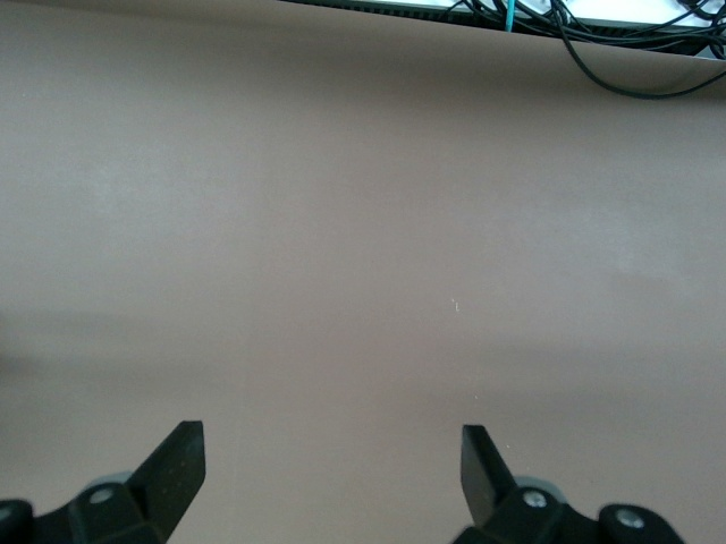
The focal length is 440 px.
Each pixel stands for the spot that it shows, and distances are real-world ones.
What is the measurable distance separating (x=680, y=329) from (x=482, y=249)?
0.949ft

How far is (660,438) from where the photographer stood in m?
0.58

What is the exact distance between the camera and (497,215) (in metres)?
0.56

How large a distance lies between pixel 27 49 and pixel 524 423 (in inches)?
30.80

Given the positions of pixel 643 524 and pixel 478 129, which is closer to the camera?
pixel 643 524

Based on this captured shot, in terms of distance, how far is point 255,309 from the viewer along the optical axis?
0.56 meters

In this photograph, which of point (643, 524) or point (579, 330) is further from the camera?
point (579, 330)

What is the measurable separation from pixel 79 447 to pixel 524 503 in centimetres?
62.4

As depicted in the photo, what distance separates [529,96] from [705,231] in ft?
0.97

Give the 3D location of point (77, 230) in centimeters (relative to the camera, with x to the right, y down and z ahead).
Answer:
(-35.9, -5.4, 54.3)

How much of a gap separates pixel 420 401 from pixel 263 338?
217 mm

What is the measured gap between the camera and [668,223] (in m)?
0.57

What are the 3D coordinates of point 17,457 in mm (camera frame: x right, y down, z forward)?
(-438, 231, 548)

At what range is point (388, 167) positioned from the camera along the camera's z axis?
0.56 meters

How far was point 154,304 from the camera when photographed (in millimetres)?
550

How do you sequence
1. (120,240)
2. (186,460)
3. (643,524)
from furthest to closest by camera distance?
(120,240) > (186,460) > (643,524)

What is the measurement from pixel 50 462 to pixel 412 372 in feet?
1.55

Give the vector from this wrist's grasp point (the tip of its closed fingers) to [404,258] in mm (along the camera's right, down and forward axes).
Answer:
(60, -79, 397)

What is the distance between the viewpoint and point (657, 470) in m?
0.58

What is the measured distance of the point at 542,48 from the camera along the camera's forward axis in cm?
56.0

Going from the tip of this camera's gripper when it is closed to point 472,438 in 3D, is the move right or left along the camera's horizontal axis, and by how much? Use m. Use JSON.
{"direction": "right", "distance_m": 0.044}

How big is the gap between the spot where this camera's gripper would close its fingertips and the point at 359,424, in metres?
0.42

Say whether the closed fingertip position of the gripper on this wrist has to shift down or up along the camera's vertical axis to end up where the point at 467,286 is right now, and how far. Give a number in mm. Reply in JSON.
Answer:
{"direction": "up", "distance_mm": 44}

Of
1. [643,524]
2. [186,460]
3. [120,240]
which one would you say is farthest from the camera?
[120,240]

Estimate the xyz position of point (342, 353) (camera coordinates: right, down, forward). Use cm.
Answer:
(-3.0, 10.1, 56.1)

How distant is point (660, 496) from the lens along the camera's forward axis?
586mm

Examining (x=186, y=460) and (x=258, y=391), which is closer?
(x=186, y=460)
